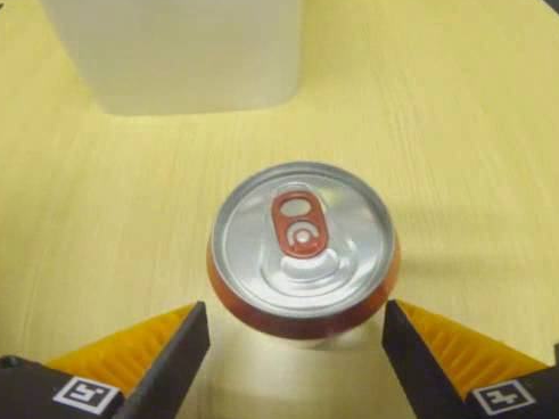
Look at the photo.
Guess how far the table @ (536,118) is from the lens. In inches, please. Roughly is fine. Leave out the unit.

9

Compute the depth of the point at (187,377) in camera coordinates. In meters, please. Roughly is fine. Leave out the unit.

0.12

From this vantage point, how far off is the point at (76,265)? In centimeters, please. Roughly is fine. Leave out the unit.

21

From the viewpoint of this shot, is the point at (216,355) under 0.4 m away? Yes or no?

yes

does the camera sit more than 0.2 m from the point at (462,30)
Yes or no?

yes

